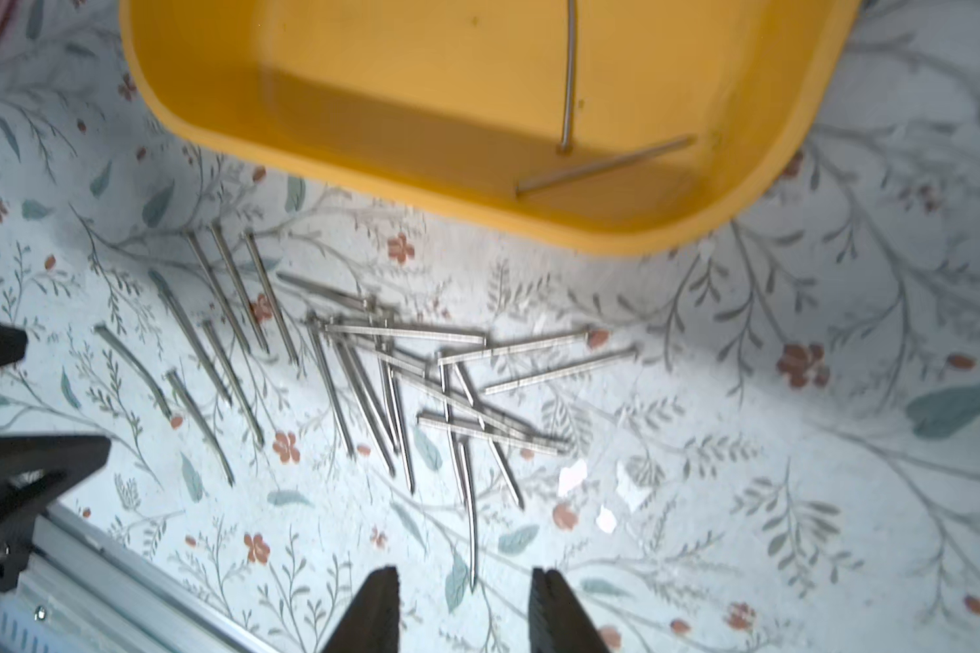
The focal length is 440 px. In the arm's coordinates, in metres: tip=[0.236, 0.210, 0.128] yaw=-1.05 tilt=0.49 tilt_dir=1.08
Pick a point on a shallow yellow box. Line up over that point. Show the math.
Shallow yellow box: pixel (376, 57)
Going straight down, the gripper lands at: (541, 440)
Error right in the picture ≈ -0.081 m
Error up in the picture ≈ 0.172 m
Picture right, in the arm's axes = (cos(yaw), sin(yaw)) = (cos(-1.05), sin(-1.05)) = (0.498, -0.867)
Picture up, in the arm's axes = (-sin(yaw), cos(yaw)) = (0.867, 0.498)
Move = error right * picture right + error up * picture up = -0.081 * (0.498, -0.867) + 0.172 * (0.867, 0.498) = (0.109, 0.156) m
Target = tip + move = (0.236, 0.210) + (0.109, 0.156) = (0.345, 0.366) m
Length of the move = sqrt(0.109^2 + 0.156^2) = 0.190 m
Lined up to begin with (within 0.02 m)? 0.190 >= 0.02, so no
